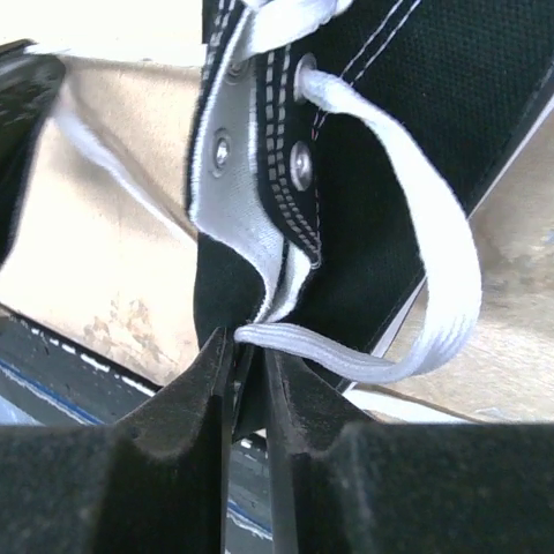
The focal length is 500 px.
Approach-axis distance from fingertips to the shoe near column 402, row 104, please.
22 millimeters
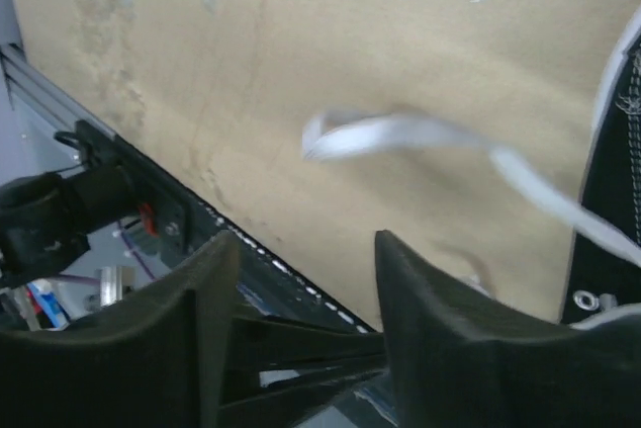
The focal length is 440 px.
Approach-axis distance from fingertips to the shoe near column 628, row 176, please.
22 millimeters
